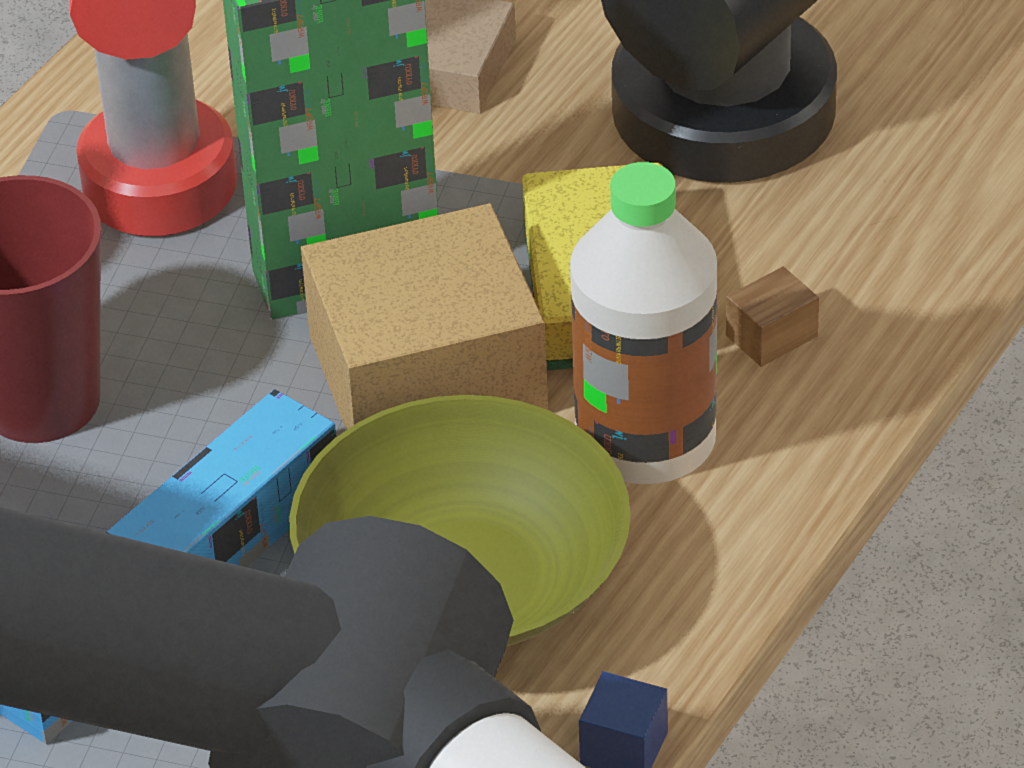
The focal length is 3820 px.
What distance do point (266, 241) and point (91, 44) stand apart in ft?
0.430

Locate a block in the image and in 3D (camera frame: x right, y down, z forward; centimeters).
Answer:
(772,316), at (12.9, -3.3, 189.4)

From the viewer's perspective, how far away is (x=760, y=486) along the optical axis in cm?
185.1

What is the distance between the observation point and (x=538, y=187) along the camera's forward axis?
195.5 cm

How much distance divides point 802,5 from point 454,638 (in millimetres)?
512

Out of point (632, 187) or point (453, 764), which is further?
point (632, 187)

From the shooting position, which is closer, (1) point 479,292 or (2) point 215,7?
(1) point 479,292

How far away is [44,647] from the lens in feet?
4.949

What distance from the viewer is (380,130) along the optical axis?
1.877 meters

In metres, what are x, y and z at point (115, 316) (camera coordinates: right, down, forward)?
(-0.202, -0.034, 1.949)

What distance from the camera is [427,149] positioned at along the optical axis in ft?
6.217

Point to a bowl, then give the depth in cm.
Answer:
(483, 495), 184.0 cm

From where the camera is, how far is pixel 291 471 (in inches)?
71.48

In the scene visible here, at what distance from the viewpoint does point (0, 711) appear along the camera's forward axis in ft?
5.769

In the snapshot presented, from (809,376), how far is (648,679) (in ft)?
0.703

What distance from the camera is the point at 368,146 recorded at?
1.882 metres

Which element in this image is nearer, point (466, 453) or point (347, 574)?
point (347, 574)

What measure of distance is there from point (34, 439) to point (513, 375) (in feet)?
0.784

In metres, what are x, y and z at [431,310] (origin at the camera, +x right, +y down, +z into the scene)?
(-0.039, -0.036, 1.852)
